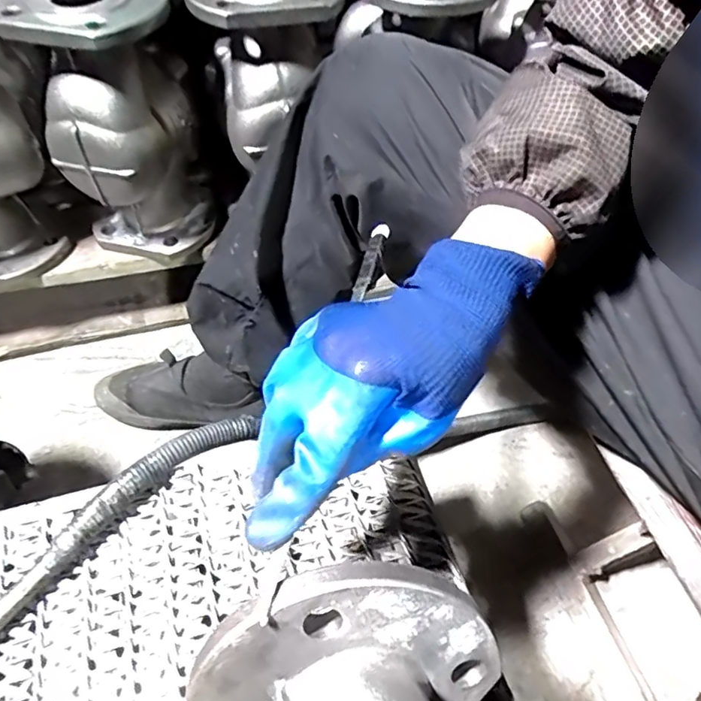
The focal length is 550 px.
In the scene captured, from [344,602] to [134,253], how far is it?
602mm

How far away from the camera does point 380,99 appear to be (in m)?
0.405

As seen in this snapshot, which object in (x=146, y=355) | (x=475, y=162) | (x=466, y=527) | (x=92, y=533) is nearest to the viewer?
(x=475, y=162)

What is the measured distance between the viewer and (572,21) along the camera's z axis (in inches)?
11.61

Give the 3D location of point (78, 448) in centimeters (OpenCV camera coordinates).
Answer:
(-34.0, 12.2, 69.0)

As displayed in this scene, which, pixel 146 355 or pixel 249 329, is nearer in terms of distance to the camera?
pixel 249 329

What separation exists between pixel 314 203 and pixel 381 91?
0.343ft

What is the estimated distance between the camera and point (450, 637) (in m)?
0.274

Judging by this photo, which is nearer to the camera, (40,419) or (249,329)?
(249,329)

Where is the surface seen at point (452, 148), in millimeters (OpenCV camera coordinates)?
(72, -143, 394)

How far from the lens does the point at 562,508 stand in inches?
25.90

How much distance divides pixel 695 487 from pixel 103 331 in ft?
2.428

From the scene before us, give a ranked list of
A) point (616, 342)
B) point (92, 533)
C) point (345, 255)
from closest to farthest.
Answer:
point (616, 342) → point (92, 533) → point (345, 255)

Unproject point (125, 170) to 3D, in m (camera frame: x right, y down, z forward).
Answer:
(-0.244, -0.195, 0.599)

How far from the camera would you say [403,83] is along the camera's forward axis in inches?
15.77

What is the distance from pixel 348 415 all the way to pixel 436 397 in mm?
44

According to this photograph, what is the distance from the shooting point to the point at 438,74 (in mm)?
398

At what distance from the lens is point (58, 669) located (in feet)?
1.179

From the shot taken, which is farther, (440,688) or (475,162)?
(475,162)

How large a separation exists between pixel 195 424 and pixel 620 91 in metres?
0.565

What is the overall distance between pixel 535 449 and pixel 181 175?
1.854 ft

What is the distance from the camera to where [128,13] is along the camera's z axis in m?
0.515

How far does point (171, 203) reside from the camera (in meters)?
0.717
